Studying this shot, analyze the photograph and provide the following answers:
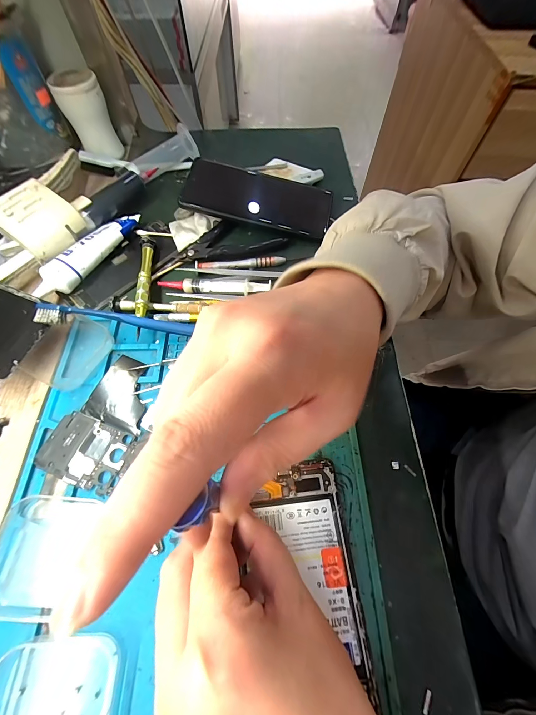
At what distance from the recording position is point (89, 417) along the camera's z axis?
0.726ft

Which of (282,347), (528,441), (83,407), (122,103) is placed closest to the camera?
(282,347)

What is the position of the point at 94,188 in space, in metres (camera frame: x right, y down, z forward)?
(-0.234, -0.227, 0.376)

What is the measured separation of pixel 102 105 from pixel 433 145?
2.335 ft

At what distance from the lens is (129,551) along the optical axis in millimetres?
65

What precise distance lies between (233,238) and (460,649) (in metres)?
0.374

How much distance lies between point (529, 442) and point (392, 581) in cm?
23.0

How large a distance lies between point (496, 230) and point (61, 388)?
1.238 ft

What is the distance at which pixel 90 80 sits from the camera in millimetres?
327

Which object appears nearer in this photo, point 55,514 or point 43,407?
point 55,514

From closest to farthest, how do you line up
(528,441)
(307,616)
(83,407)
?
(307,616), (83,407), (528,441)

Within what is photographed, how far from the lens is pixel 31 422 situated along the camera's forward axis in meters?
0.232

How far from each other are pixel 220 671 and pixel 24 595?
0.154 metres

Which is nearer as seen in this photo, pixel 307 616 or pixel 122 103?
pixel 307 616

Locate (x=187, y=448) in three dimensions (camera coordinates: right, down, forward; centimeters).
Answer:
(-2.1, 2.3, 7.2)

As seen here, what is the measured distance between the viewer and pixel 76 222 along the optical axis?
0.919ft

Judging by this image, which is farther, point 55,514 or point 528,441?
point 528,441

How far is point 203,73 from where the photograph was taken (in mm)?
1602

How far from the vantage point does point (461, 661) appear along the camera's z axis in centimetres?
16.1

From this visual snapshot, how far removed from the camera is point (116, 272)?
0.300 metres

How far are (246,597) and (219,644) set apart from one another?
0.018 m

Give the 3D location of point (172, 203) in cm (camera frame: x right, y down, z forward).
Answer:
(-12.2, -19.6, 35.6)

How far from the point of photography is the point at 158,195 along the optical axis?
36.0 cm
